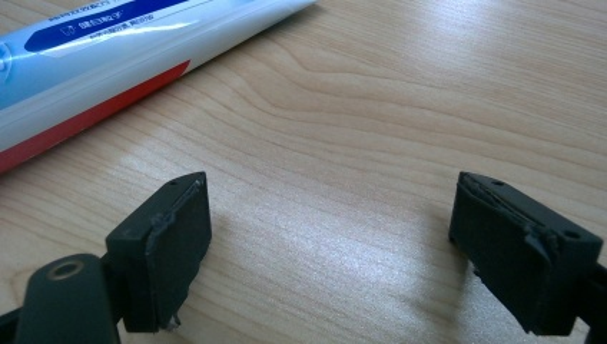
<question>From the camera's point of view, which is nearer: the toothpaste tube at <108, 65> or the surface at <531, 242>?</question>
<answer>The surface at <531, 242></answer>
<question>From the camera's point of view, which is nearer: the surface at <513, 293> or the surface at <438, 184>?</question>
<answer>The surface at <513, 293></answer>
<question>From the camera's point of view, which is nearer: the surface at <388, 25> or the surface at <441, 328>?</question>
<answer>The surface at <441, 328></answer>
<question>From the camera's point of view, which is nearer: the surface at <269, 283> or the surface at <484, 258>?</question>
<answer>The surface at <484, 258></answer>
<question>Report the point-to-point distance between the surface at <438, 184> and the toothpaste tube at <108, 65>. In cm, please. Roughly is fine. Say it as you would aloud.</question>
<answer>Thirteen centimetres</answer>
<question>I'd like to know the distance between the surface at <269, 283> and the surface at <484, 258>. In cm, please. Roughly is fine. Say it as you would aloud.</question>
<answer>Six centimetres</answer>
